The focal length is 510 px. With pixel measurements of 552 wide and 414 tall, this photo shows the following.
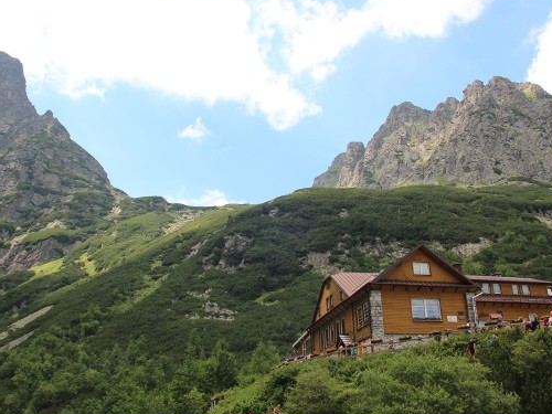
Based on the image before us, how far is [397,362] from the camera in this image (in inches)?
691

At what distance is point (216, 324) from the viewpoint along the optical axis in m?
76.2

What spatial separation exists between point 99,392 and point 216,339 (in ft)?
55.4

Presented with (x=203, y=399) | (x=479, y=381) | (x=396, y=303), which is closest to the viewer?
(x=479, y=381)

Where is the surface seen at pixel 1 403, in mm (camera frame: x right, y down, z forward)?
(-32698, 23445, 60131)

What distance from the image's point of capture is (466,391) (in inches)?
609

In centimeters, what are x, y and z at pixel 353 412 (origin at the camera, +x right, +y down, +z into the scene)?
(262, 695, 1734)

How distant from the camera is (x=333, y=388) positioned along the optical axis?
1970 cm

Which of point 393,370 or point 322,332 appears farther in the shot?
point 322,332

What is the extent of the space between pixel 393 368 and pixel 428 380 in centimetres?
162

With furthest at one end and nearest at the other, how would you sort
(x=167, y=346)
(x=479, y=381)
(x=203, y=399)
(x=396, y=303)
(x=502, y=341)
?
(x=167, y=346) → (x=203, y=399) → (x=396, y=303) → (x=502, y=341) → (x=479, y=381)

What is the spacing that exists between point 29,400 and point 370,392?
56563 millimetres

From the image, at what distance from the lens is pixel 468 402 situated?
15.3 metres

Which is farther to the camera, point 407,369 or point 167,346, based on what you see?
point 167,346

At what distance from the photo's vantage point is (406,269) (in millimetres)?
34361

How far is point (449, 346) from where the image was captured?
23.9 meters

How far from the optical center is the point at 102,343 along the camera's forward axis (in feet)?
238

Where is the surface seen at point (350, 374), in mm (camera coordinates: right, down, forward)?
(3573, 8076, 24647)

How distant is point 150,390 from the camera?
53.7 m

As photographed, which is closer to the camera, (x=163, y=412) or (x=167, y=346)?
(x=163, y=412)

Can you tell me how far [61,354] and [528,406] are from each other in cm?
6718

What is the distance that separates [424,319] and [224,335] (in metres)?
42.2

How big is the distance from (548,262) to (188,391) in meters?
61.3
